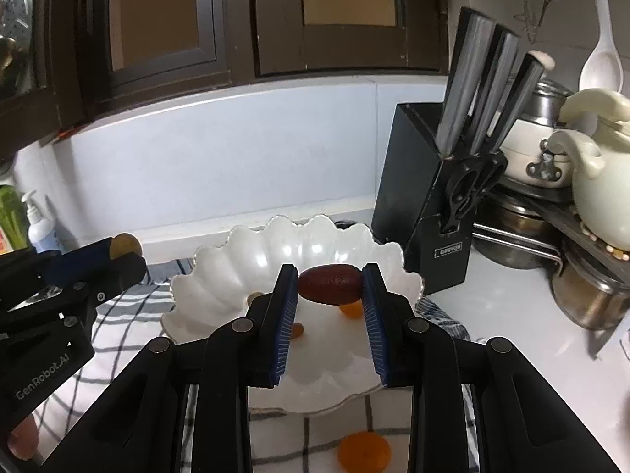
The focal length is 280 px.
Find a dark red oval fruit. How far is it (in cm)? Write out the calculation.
Position in the image: (326, 284)
Edge pixels: (330, 264), (330, 304)
Span in the image = 304 - 264 = 40 px
Real span ≈ 1.8 cm
Depth = focal length × real span / span in the image = 280 × 1.8 / 40 = 12.6 cm
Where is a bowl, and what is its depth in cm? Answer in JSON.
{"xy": [328, 363], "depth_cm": 26.0}
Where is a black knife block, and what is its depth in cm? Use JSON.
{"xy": [417, 180], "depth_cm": 29.1}
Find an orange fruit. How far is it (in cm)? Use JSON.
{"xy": [354, 311], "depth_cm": 30.6}
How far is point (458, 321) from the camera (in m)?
0.29
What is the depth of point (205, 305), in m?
0.31
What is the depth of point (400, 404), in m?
0.22
